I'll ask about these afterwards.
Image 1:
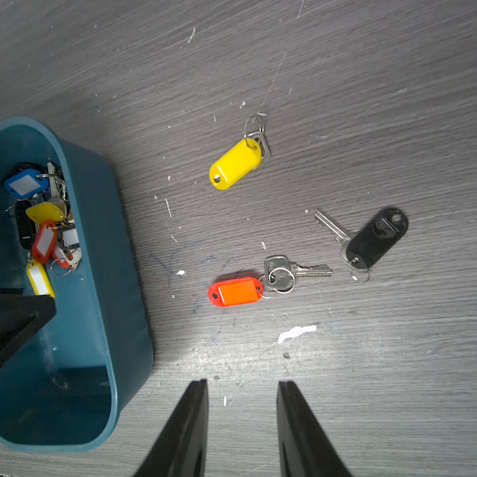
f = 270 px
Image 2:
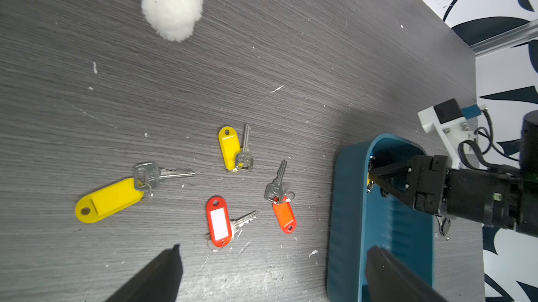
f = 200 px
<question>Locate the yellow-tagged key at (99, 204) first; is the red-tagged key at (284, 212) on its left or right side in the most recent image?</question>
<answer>Right</answer>
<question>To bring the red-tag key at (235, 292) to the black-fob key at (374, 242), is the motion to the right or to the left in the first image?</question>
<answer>Right</answer>
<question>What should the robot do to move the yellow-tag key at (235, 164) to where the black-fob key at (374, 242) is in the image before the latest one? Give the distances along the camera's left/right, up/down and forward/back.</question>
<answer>Right 0.103 metres, down 0.058 metres, back 0.020 metres</answer>
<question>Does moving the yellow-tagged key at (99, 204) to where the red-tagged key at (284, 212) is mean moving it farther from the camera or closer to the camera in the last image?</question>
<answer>Farther</answer>
